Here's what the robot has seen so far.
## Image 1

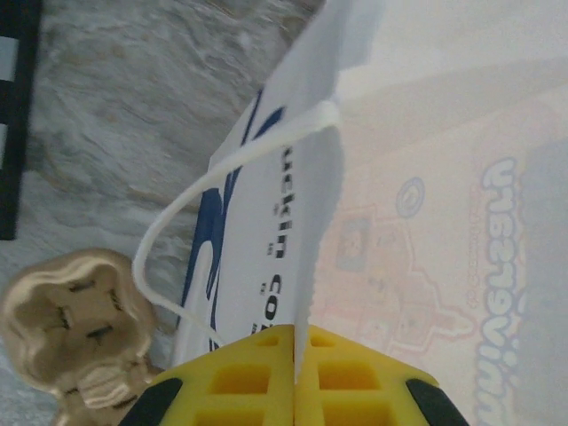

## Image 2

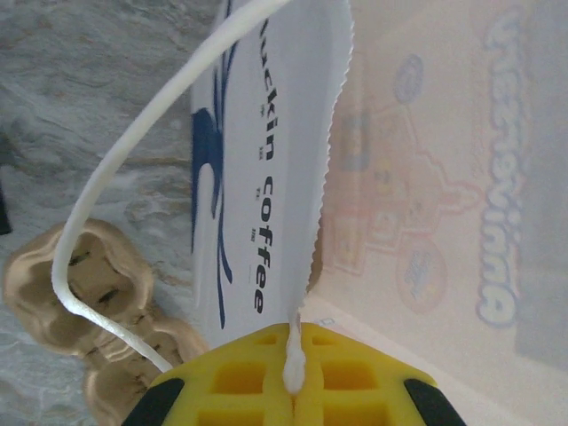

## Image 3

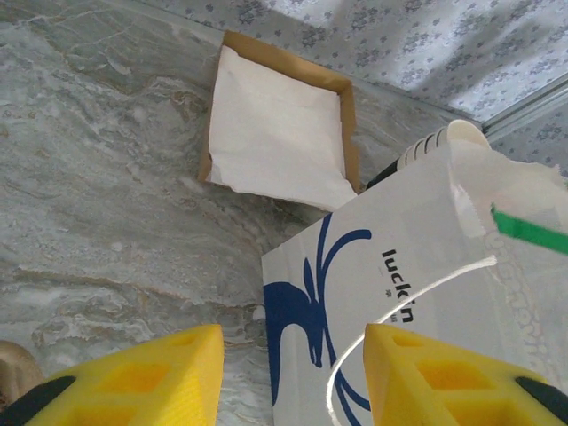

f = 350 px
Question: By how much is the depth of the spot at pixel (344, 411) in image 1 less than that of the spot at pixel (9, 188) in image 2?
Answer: 29.0 cm

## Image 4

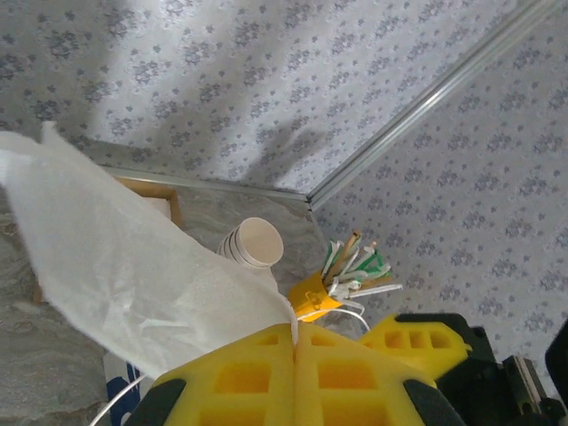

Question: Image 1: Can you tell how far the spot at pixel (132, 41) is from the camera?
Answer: 37.7 cm

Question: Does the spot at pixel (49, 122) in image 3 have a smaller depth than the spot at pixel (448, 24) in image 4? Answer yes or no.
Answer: yes

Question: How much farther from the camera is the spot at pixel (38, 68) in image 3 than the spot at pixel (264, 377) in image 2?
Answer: 32.9 cm

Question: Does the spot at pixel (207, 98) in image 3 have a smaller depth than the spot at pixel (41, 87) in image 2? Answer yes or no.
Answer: no

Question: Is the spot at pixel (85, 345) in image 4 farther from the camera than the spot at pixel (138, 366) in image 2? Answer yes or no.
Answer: yes

